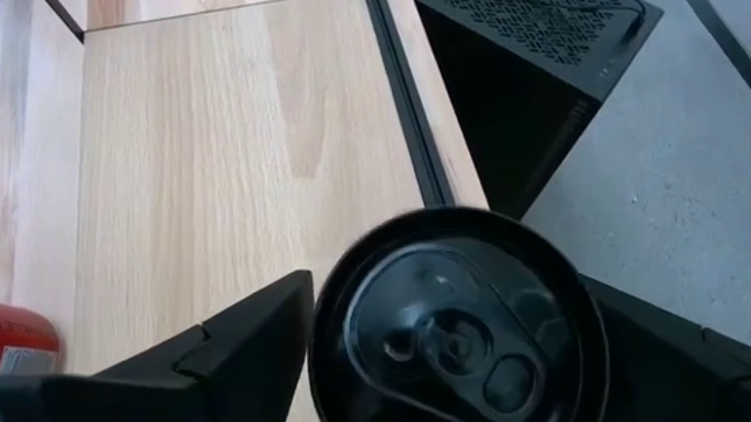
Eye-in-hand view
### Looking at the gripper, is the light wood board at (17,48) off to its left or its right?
left

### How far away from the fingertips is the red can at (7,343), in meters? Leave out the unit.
0.239

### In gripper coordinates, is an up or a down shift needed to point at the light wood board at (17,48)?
up

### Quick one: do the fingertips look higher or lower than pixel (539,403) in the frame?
higher

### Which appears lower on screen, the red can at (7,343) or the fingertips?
the red can at (7,343)

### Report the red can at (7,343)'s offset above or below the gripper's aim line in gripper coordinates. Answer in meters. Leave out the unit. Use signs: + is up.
-0.082

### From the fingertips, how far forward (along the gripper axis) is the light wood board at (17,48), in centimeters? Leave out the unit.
28.2

